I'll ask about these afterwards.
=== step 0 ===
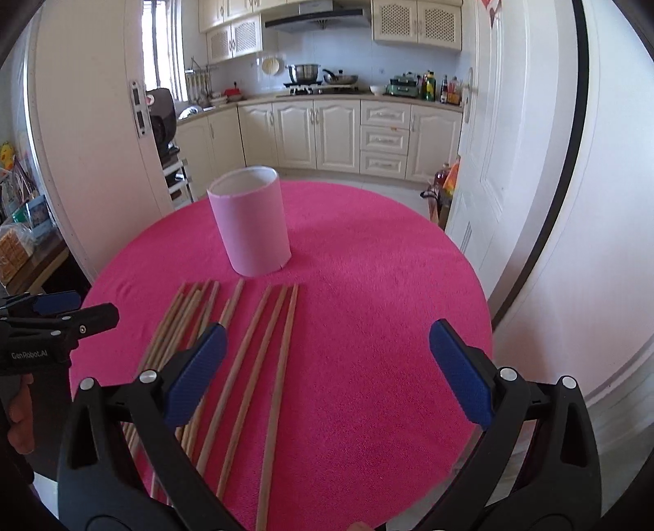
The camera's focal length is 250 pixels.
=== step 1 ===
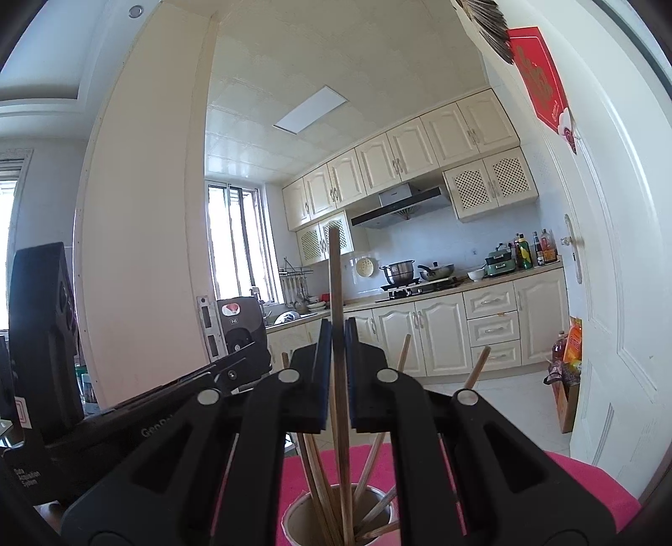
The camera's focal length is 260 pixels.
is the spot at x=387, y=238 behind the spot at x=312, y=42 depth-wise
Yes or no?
Yes.
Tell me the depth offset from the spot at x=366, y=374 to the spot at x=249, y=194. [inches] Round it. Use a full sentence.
Compared with the spot at x=366, y=374, the spot at x=249, y=194 is farther from the lens by 110 in.
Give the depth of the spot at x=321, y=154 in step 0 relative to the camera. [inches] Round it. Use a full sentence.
The spot at x=321, y=154 in step 0 has a depth from the camera of 85 in.
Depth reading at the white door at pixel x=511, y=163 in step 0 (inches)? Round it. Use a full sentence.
Relative to the camera, the white door at pixel x=511, y=163 in step 0 sits at a depth of 16 in.
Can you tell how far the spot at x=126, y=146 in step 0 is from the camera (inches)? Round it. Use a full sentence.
Seen from the camera, the spot at x=126, y=146 in step 0 lies at a depth of 15 in.
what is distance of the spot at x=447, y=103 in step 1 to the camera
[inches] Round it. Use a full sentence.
The distance between the lens and the spot at x=447, y=103 in step 1 is 72 in.
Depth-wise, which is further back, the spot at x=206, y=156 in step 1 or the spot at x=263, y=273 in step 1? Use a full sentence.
Of the spot at x=206, y=156 in step 1 and the spot at x=263, y=273 in step 1, the one farther from the camera is the spot at x=263, y=273 in step 1.
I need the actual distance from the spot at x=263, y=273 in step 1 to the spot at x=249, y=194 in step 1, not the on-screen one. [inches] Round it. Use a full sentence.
The spot at x=263, y=273 in step 1 and the spot at x=249, y=194 in step 1 sit about 37 in from each other.
